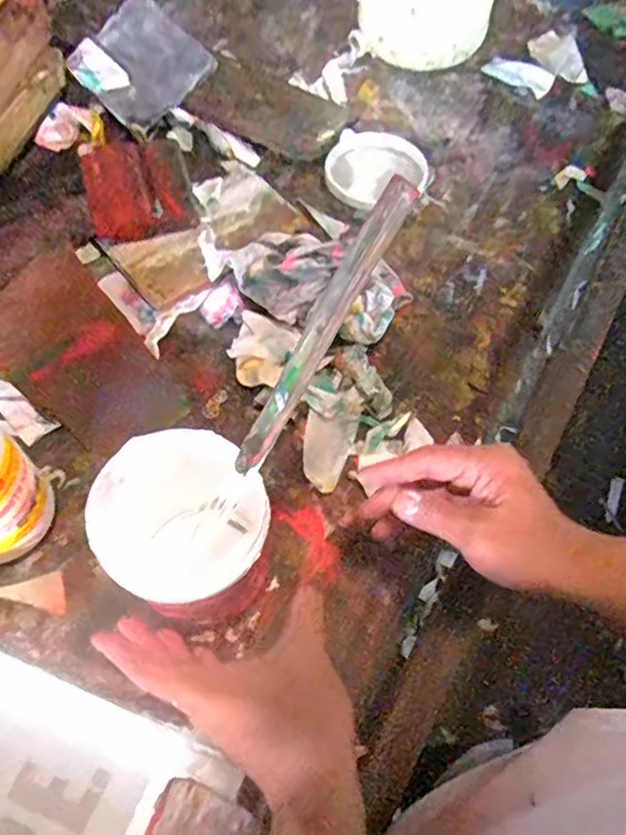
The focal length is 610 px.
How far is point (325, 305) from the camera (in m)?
0.349
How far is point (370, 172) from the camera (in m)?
0.680
